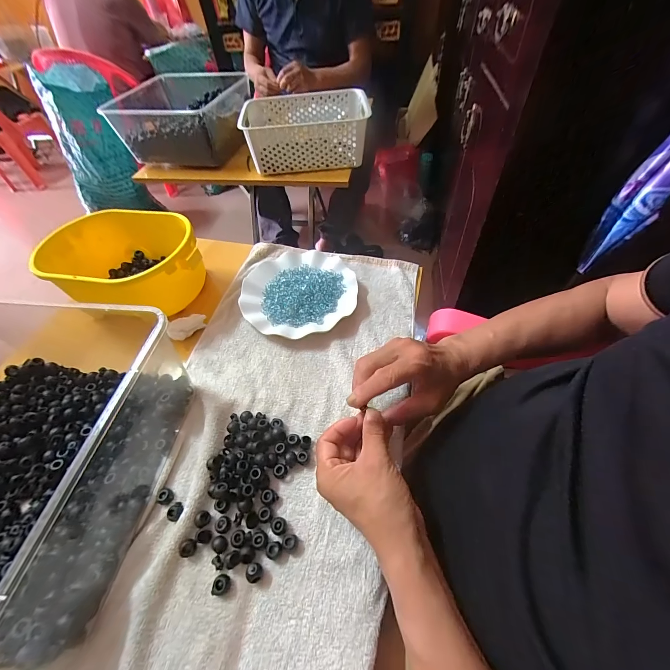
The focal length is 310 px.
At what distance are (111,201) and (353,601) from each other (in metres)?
1.676

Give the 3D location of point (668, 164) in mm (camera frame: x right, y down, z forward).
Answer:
(474, -243, 434)

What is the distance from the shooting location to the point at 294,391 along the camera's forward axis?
405 millimetres

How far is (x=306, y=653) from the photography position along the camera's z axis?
258 mm

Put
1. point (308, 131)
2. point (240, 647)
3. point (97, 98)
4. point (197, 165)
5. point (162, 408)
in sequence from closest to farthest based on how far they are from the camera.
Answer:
point (240, 647) < point (162, 408) < point (308, 131) < point (197, 165) < point (97, 98)

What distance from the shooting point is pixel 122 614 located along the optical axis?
0.925 ft

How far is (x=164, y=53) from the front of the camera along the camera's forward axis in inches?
50.23

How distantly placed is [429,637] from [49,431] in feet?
1.468

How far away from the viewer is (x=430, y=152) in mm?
1471

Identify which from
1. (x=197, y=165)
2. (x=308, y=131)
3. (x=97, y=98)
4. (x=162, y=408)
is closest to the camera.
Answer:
(x=162, y=408)

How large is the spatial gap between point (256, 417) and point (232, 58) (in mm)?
1840

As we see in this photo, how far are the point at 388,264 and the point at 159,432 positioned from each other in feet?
1.390

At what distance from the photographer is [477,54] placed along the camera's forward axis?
829mm

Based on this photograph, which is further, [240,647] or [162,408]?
[162,408]

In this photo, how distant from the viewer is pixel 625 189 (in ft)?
1.606

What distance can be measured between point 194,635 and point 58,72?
1871 millimetres

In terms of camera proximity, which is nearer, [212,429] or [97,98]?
[212,429]

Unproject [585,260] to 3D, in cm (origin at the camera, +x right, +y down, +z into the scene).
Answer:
(49.0, -14.5, 59.8)

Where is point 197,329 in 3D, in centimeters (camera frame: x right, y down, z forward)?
(-21.4, -0.8, 47.6)

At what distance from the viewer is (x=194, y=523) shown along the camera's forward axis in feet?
1.019

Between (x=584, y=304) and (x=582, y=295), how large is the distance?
1.6 cm

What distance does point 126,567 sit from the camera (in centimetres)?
29.8

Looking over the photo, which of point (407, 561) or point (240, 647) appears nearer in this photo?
point (407, 561)
